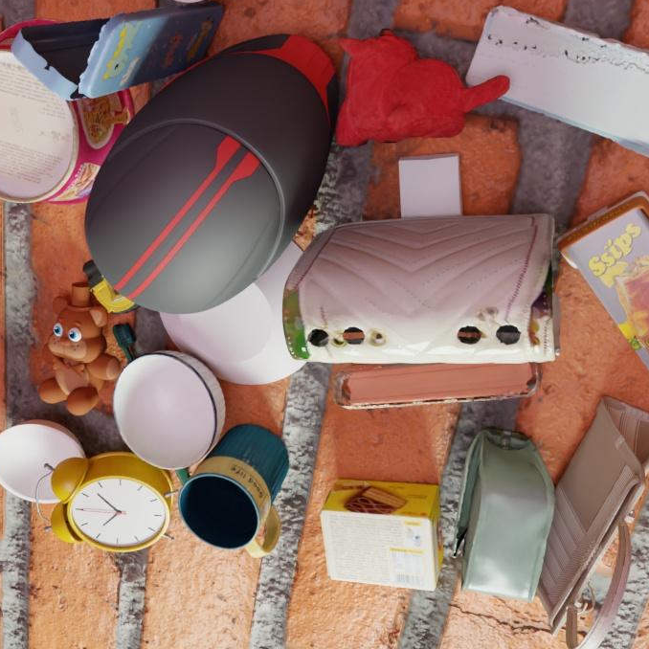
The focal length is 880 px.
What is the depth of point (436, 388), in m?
0.768
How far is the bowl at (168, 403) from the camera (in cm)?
87.6
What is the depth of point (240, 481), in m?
0.827
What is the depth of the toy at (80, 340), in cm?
90.2
